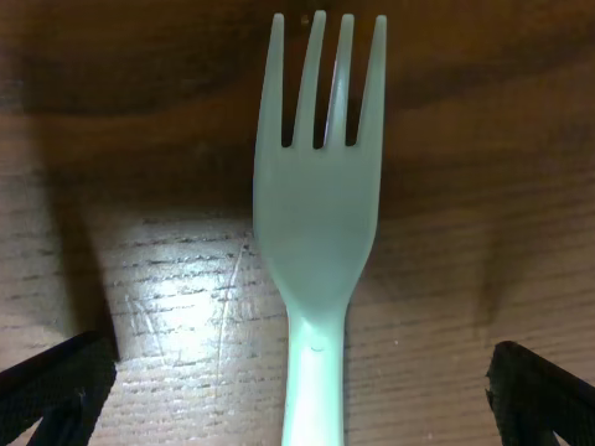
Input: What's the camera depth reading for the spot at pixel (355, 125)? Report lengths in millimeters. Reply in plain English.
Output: I'd estimate 82 millimeters.
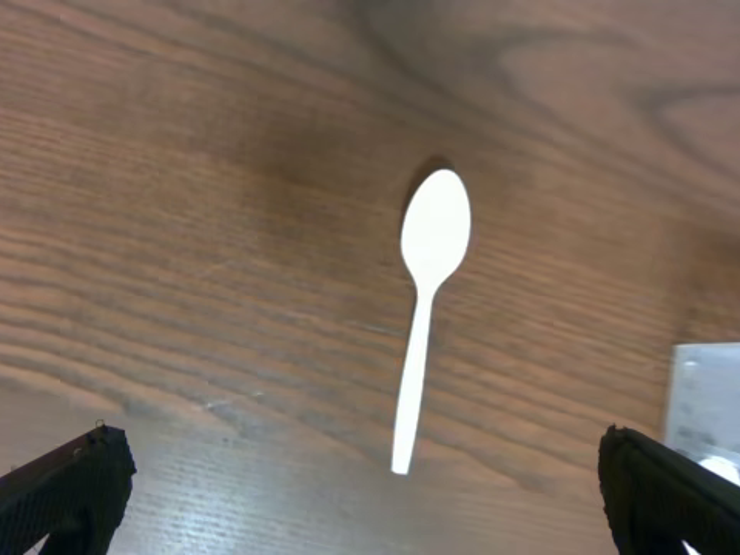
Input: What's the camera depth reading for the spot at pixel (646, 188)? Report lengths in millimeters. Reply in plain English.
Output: I'd estimate 319 millimeters.
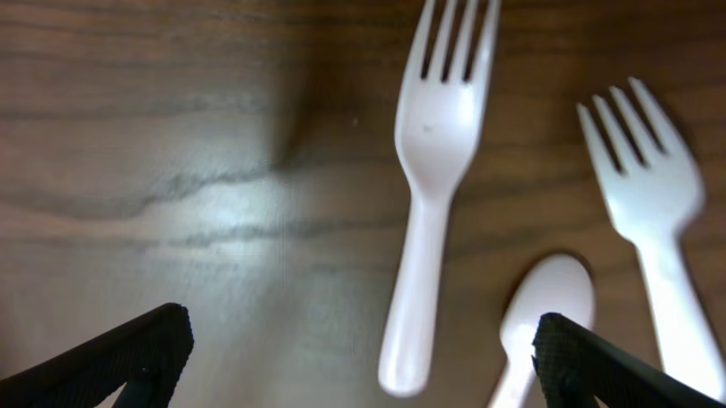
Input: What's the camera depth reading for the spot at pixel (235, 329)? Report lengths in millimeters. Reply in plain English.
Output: I'd estimate 161 millimeters.
